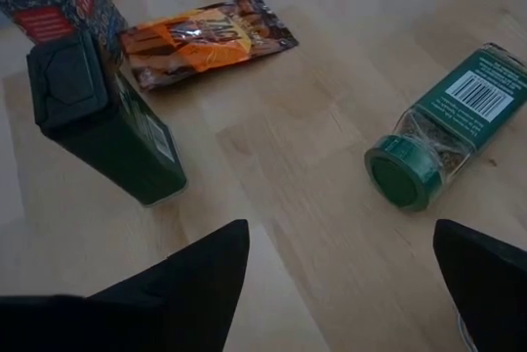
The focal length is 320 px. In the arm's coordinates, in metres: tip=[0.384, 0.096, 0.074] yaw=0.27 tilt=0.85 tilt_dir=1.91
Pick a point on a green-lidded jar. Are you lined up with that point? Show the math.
Green-lidded jar: pixel (456, 121)
Where the gripper would land, going straight down: (340, 275)
Gap right in the picture ≈ 0.064 m
Gap up in the picture ≈ 0.070 m
Picture right, in the arm's axes = (cos(yaw), sin(yaw)) = (cos(0.27), sin(0.27)) = (0.964, 0.267)
Picture up, in the arm's axes = (-sin(yaw), cos(yaw)) = (-0.267, 0.964)
Move = gap right × picture right + gap up × picture up = 0.064 × (0.964, 0.267) + 0.070 × (-0.267, 0.964) = (0.043, 0.085) m
Target = tip + move = (0.384, 0.096) + (0.043, 0.085) = (0.427, 0.181) m
Distance to move = √(0.043² + 0.085²) = 0.095 m
Lined up (within 0.02 m)? 0.095 ≥ 0.02, so no
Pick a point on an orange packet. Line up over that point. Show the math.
Orange packet: pixel (207, 40)
Where the gripper would land, going straight down: (340, 275)
Gap right in the picture ≈ -0.095 m
Gap up in the picture ≈ 0.171 m
Picture right, in the arm's axes = (cos(yaw), sin(yaw)) = (cos(0.27), sin(0.27)) = (0.964, 0.267)
Picture up, in the arm's axes = (-sin(yaw), cos(yaw)) = (-0.267, 0.964)
Move = gap right × picture right + gap up × picture up = -0.095 × (0.964, 0.267) + 0.171 × (-0.267, 0.964) = (-0.137, 0.139) m
Target = tip + move = (0.384, 0.096) + (-0.137, 0.139) = (0.247, 0.235) m
Distance to move = √((-0.137)² + 0.139²) = 0.195 m
Already lined up (within 0.02 m)? 0.195 ≥ 0.02, so no
